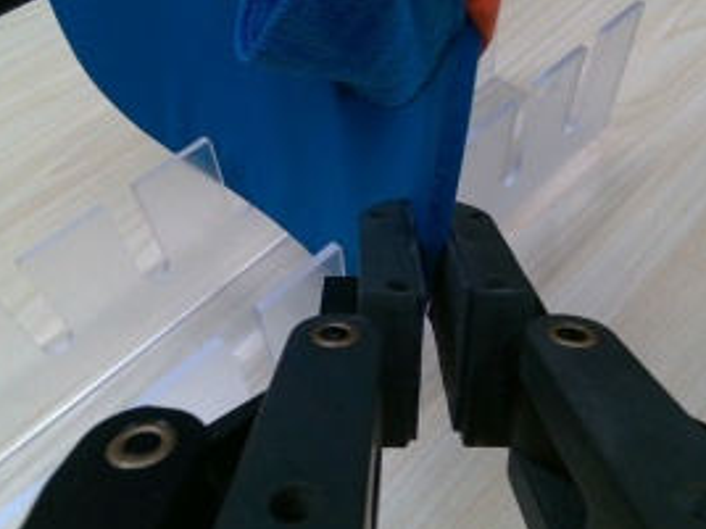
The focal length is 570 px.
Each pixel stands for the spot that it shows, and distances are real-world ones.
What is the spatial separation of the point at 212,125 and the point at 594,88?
14.7 cm

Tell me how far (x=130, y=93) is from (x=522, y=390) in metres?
0.175

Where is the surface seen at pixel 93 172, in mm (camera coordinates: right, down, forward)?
(-127, -45, 286)

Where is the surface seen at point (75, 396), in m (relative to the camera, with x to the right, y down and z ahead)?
(-0.101, 0.048, 0.214)

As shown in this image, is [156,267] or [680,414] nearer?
[680,414]

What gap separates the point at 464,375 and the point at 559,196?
0.585ft

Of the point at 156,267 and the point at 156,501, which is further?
the point at 156,267

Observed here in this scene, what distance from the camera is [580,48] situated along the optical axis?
0.637 ft

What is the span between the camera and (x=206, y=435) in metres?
0.065

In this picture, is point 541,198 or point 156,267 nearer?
point 156,267

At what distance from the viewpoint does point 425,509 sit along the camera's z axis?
0.180 m

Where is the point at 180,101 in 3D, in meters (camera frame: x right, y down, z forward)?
(-0.056, -0.054, 0.189)

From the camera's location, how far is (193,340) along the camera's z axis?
0.223 meters

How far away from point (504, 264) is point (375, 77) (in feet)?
0.133

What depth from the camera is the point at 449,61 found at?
0.338 ft

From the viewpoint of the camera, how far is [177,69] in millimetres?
180

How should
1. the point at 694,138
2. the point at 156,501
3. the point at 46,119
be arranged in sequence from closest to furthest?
the point at 156,501, the point at 694,138, the point at 46,119

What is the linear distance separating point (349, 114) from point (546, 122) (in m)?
0.109

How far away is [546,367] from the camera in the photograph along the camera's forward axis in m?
0.069

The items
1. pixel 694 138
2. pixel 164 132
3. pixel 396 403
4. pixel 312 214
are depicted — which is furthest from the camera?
pixel 694 138

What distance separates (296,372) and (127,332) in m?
0.164

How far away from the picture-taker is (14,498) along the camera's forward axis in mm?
197

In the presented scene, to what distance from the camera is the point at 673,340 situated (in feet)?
0.656
